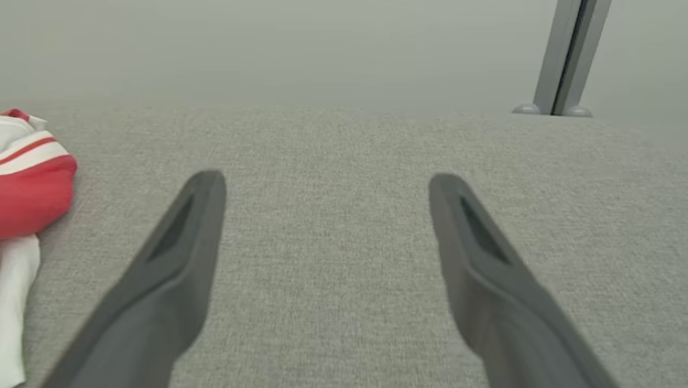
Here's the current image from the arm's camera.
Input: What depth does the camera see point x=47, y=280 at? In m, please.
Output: 0.263 meters.
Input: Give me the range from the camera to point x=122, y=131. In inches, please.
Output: 15.5 inches.
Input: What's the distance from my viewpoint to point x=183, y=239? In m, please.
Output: 0.085 meters.
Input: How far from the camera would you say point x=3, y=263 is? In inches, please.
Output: 10.0 inches.
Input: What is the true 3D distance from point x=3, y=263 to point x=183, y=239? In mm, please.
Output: 218 millimeters.
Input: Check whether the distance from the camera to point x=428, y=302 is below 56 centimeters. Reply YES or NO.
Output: YES.
